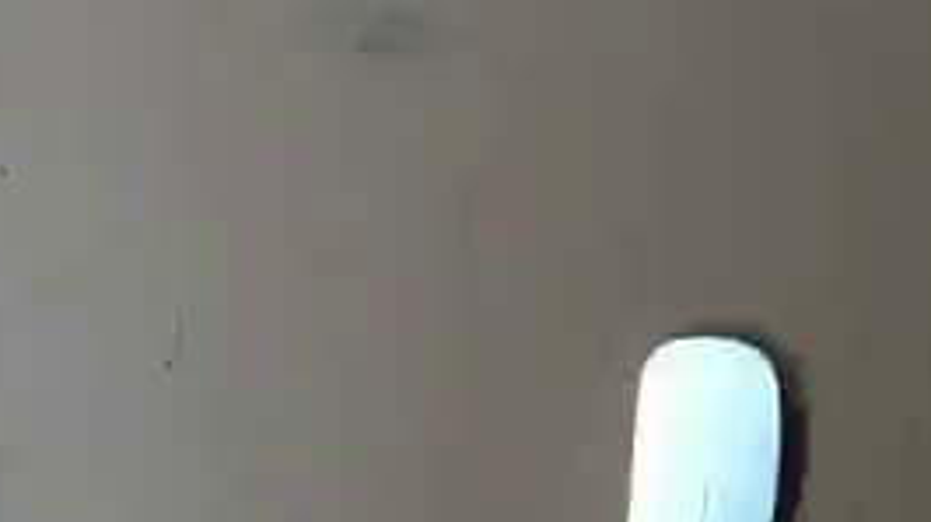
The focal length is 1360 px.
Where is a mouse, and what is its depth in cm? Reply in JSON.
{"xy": [712, 394], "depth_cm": 53.5}
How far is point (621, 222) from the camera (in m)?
0.55
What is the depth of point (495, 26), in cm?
53.3
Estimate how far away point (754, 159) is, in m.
0.54
